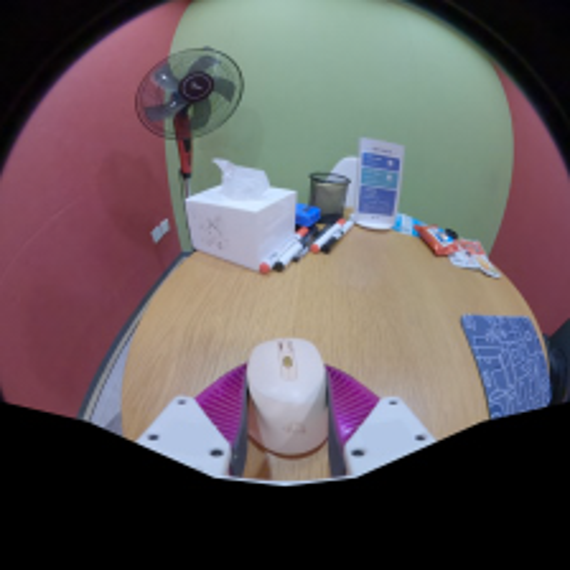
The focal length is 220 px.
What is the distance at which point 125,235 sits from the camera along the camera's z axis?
965 mm

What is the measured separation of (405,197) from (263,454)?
138.6cm

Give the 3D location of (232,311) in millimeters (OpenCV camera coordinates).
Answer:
(-63, 33, 262)

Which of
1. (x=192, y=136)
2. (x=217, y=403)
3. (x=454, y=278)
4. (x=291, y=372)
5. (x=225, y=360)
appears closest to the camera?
(x=217, y=403)

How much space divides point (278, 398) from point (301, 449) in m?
0.053

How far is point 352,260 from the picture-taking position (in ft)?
1.175

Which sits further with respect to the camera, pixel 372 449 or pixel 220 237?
pixel 220 237

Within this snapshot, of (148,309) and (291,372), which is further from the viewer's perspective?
(148,309)

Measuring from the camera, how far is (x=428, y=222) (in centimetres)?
117.7

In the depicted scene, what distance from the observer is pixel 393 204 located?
427 millimetres

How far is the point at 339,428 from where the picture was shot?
0.081 metres

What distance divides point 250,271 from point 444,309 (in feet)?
0.989

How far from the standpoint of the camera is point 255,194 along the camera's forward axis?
0.980ft

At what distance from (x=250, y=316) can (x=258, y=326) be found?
1.8cm

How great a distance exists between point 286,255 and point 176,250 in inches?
59.16

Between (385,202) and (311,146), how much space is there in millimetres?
825

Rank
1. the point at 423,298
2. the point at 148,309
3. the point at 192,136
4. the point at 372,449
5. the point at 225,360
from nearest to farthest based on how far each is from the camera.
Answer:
the point at 372,449, the point at 225,360, the point at 148,309, the point at 423,298, the point at 192,136

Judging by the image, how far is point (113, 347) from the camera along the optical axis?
0.908 metres

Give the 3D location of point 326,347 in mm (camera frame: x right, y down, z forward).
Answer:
(44, 66, 226)

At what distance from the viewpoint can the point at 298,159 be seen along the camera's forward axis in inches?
42.62

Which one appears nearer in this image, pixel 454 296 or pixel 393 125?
pixel 454 296

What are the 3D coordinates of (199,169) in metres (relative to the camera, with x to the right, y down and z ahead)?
(-0.524, -0.704, 1.160)

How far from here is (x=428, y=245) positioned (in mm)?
421
